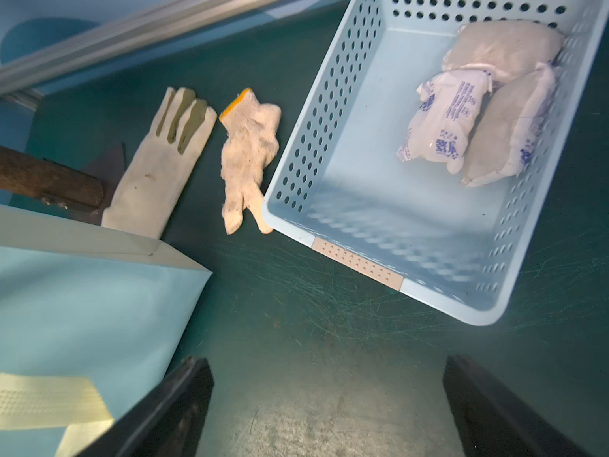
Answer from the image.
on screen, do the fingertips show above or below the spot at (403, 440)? above
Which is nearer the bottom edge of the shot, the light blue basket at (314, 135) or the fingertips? the fingertips
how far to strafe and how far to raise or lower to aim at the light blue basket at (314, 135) 1.1 centimetres to the left / 3.6 centimetres up
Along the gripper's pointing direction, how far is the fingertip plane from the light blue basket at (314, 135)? 24.4 centimetres
